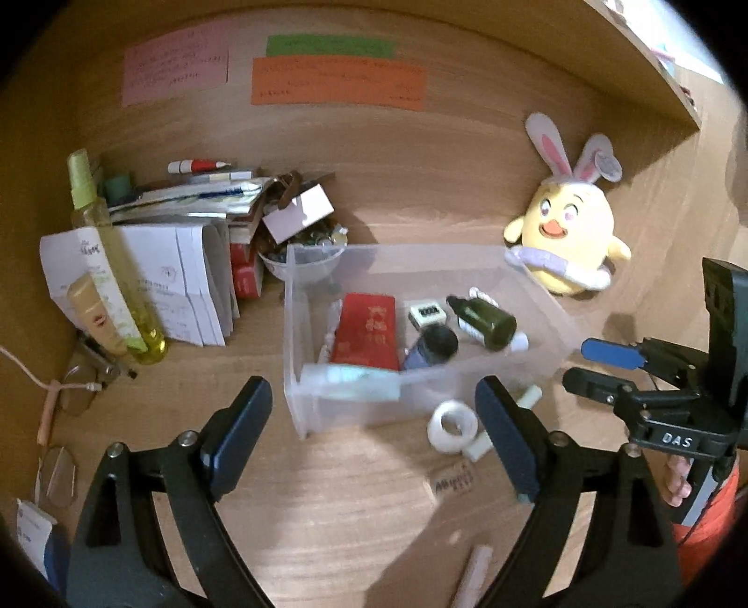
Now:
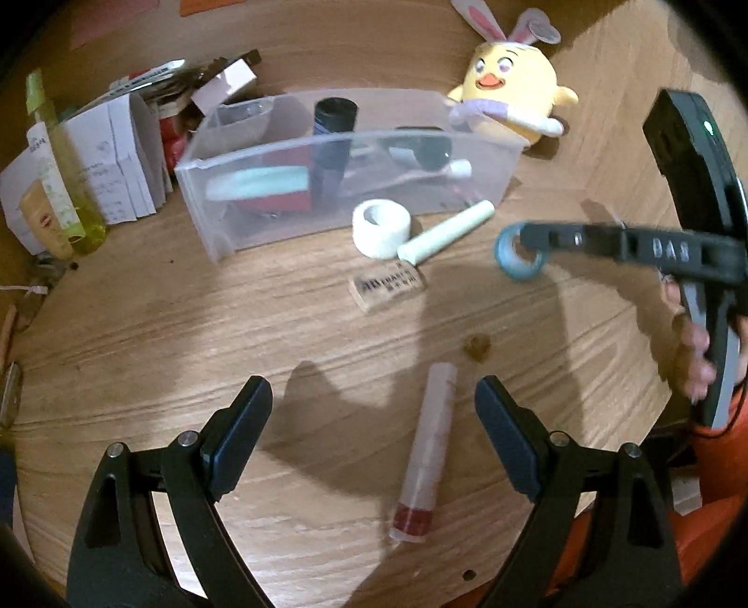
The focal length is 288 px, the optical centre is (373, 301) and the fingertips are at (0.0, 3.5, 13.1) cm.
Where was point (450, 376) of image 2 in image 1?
[488, 554]
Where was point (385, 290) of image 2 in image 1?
[452, 489]
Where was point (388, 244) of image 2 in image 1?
[457, 447]
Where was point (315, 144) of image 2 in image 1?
[412, 368]
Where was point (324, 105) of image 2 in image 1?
[428, 339]
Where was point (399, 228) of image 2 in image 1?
[469, 438]
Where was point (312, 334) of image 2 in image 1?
[394, 517]
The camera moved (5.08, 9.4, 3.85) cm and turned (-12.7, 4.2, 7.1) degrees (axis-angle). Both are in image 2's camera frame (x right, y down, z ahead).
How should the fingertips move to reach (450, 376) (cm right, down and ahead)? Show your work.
In image 1: (488, 554)
Lens distortion: too large to triangulate
Depth by eye: about 12.8 cm
Right of the camera: about 3.6 cm
Down from the camera: about 3.5 cm
Offset = (right, down, depth) - fingertips = (3.6, 3.5, 12.8) - (0.0, 3.5, 13.1) = (3.6, 0.0, -0.3) cm
Would closing now pinch that exact spot? maybe
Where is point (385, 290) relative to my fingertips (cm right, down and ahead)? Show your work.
In image 1: (452, 489)
Lens distortion: too large to triangulate
Depth by eye: about 16.0 cm
Right of the camera = (x - centre x) * depth / focal length = (385 - 373) * 16.0 / 288 = 0.7 cm
Down from the camera = (y - centre y) * depth / focal length = (290 - 301) * 16.0 / 288 = -0.6 cm
Offset = (right, down, depth) - fingertips = (0.7, -0.6, 16.0) - (0.0, 3.5, 13.1) = (0.7, -4.1, 2.9) cm
Would closing now pinch that exact spot? no
